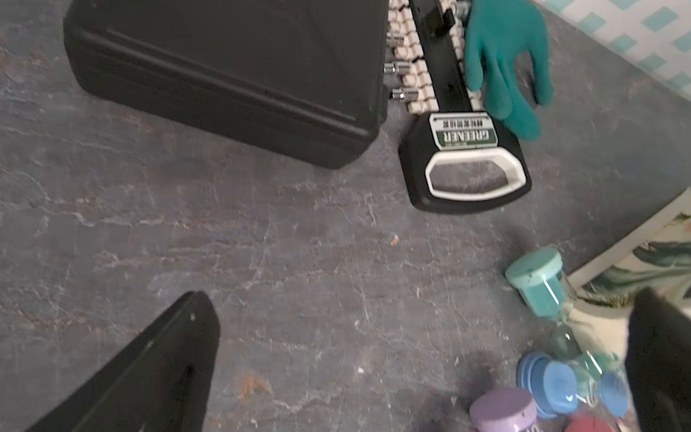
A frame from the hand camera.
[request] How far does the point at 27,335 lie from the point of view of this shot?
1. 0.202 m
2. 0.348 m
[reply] 1.
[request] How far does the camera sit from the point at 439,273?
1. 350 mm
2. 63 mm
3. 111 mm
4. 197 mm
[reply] 1.
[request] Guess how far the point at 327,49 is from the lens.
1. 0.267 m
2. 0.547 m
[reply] 1.
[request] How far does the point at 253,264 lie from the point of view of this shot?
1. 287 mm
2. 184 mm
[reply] 1.
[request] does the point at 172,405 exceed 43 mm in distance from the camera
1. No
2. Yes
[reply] 2.
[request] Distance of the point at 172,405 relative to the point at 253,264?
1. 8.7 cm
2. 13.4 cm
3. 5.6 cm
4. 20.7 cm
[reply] 4.
